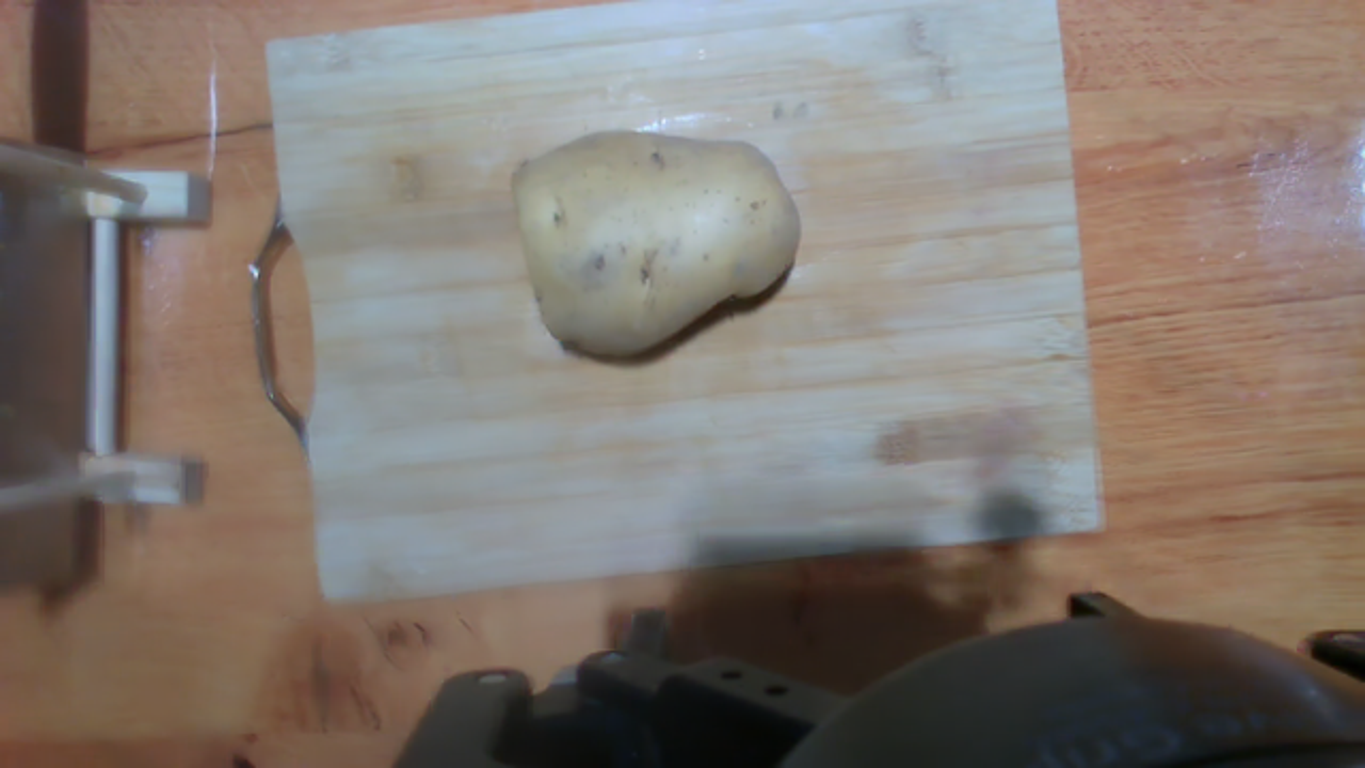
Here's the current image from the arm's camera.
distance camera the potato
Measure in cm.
approx. 34.8 cm
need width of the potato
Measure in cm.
approx. 9.9 cm
